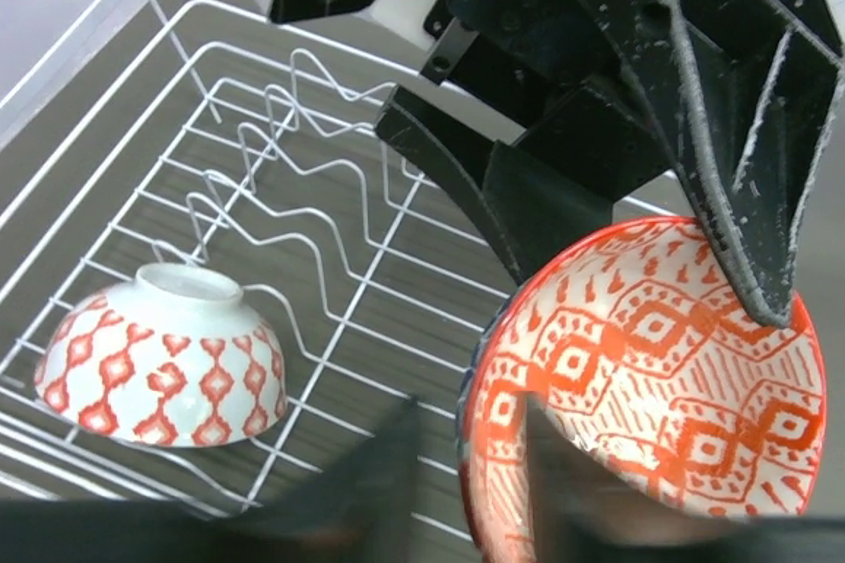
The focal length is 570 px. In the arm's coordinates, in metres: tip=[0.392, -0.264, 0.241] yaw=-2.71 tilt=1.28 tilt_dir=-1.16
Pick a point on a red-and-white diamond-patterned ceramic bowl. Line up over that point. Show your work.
Red-and-white diamond-patterned ceramic bowl: pixel (159, 362)
Going straight down, the gripper lands at: (469, 406)
Offset right in the picture ≈ -0.131 m
Offset up in the picture ≈ 0.045 m
Picture right, in the arm's axes = (cos(yaw), sin(yaw)) = (cos(-2.71), sin(-2.71)) = (-0.908, -0.418)
Picture up, in the arm's axes = (-sin(yaw), cos(yaw)) = (0.418, -0.908)
Move = offset right × picture right + offset up × picture up = -0.131 × (-0.908, -0.418) + 0.045 × (0.418, -0.908) = (0.138, 0.014) m
Target = tip + move = (0.392, -0.264) + (0.138, 0.014) = (0.530, -0.250) m
Length of the move = √(0.138² + 0.014²) = 0.139 m
Lined up already (within 0.02 m)? 0.139 ≥ 0.02, so no
